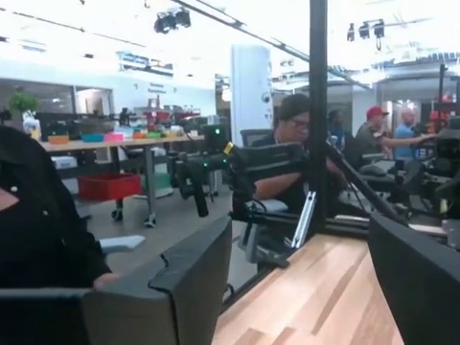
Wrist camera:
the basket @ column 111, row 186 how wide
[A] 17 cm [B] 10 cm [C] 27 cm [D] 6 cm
[C] 27 cm

